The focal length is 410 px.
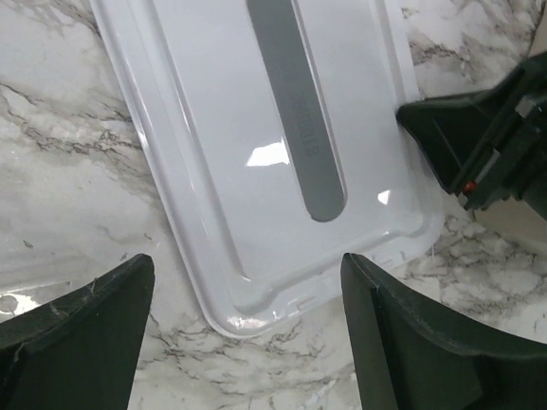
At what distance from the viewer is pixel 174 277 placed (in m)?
0.279

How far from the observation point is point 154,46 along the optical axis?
0.249 meters

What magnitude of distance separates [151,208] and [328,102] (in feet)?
0.502

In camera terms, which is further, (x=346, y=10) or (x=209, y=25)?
(x=346, y=10)

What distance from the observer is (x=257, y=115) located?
288 mm

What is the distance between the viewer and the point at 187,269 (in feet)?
0.925

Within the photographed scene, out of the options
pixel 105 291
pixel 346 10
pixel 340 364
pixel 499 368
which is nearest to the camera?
pixel 499 368

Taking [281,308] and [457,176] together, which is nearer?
[457,176]

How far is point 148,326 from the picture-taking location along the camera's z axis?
27.4cm

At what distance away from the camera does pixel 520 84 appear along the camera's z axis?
207 millimetres

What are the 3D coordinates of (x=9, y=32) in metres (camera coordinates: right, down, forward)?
(-0.149, -0.098, 0.230)

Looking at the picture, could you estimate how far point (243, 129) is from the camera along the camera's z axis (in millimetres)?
285

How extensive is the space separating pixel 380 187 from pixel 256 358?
168 millimetres

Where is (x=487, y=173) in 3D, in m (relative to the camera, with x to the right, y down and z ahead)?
(0.124, -0.018, 0.238)

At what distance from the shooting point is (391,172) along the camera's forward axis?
0.344m

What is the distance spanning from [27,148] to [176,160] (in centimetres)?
8.6

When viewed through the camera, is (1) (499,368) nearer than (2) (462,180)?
Yes

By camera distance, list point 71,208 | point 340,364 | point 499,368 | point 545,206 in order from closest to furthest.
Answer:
1. point 499,368
2. point 545,206
3. point 71,208
4. point 340,364

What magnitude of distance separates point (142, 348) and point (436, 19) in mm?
351

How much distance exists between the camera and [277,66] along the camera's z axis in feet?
0.957

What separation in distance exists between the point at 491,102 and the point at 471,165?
39 mm

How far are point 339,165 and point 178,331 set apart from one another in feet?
0.566

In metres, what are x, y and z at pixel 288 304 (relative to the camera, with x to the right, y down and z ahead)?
(0.012, 0.076, 0.313)
